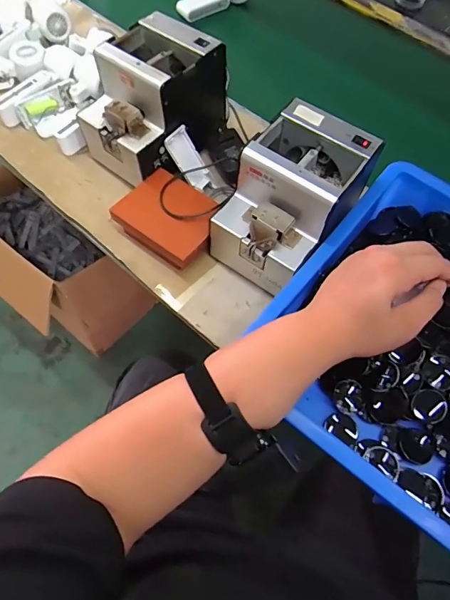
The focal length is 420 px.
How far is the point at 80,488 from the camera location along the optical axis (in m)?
0.338

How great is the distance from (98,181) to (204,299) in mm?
264

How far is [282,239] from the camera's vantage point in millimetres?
495

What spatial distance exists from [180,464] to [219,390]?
7.1 centimetres

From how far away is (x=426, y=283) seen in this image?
14.75 inches

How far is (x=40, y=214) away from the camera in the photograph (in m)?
1.047

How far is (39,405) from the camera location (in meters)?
1.215

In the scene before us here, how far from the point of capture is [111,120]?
57.0 cm

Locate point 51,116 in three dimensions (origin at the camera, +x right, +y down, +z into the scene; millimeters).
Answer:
(-287, -303, 691)

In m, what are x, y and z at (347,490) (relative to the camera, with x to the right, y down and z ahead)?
(0.182, 0.282, 0.619)

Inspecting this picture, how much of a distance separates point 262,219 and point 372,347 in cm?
19.9

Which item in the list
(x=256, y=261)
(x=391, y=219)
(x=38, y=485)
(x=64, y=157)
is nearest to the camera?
(x=38, y=485)

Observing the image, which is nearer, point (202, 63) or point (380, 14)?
point (202, 63)

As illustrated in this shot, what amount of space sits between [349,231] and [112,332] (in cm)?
87.6

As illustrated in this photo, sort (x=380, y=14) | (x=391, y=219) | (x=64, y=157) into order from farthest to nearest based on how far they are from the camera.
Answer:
(x=380, y=14) > (x=64, y=157) > (x=391, y=219)

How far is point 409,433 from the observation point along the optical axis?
18.28 inches

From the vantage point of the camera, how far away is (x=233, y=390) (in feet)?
1.177

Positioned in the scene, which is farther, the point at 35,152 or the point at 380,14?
the point at 380,14

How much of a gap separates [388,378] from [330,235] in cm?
18.0

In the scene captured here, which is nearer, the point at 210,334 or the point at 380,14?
the point at 210,334

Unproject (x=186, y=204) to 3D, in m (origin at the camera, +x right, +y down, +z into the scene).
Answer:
(-0.053, -0.130, 0.571)

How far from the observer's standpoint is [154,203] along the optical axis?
57.0cm

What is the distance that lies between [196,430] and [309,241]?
26.5 cm
